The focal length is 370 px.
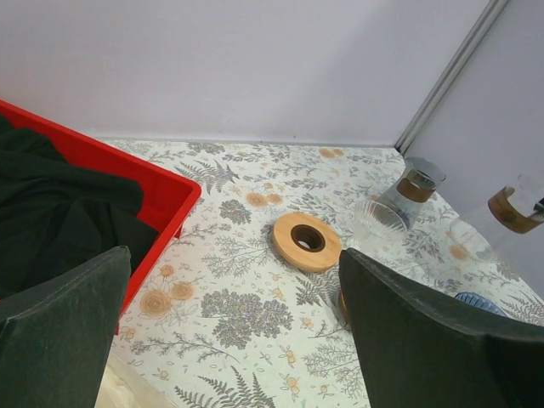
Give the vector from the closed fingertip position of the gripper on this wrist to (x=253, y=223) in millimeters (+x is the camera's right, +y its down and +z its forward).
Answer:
(-18, 13, 491)

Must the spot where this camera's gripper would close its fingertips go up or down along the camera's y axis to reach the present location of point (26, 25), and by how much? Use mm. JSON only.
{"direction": "up", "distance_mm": 289}

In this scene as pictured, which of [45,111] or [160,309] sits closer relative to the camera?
[160,309]

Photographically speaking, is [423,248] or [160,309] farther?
[423,248]

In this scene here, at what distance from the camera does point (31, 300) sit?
0.276 ft

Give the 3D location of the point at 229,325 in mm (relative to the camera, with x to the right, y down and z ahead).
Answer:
(-58, 161, 480)

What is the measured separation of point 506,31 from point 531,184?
45.2cm

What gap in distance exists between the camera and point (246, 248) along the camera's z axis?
23.24 inches

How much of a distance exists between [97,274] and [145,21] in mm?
593

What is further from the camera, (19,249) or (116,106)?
(116,106)

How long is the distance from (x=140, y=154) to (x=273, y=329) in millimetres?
408

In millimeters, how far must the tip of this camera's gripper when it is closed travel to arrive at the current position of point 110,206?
356

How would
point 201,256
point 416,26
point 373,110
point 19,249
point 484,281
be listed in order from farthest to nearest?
point 373,110
point 416,26
point 484,281
point 201,256
point 19,249

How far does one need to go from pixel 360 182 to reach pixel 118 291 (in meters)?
0.771

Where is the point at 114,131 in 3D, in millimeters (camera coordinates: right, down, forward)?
(-312, -144, 698)

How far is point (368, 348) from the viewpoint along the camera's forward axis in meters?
0.120

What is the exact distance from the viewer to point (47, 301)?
8.4 cm

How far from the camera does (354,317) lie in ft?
0.439

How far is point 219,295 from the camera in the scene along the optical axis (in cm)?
50.9

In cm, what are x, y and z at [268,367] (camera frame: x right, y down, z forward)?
(-0.5, 20.5, 45.5)

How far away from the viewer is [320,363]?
19.05 inches

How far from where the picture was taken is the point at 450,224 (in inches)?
33.20

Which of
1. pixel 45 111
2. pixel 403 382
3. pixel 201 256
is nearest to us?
pixel 403 382

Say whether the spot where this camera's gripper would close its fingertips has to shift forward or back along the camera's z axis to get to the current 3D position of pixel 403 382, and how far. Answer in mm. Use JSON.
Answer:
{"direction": "back", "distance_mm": 52}

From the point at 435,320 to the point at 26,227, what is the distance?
47.7cm

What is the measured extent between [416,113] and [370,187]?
1.035ft

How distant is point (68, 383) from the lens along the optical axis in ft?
0.300
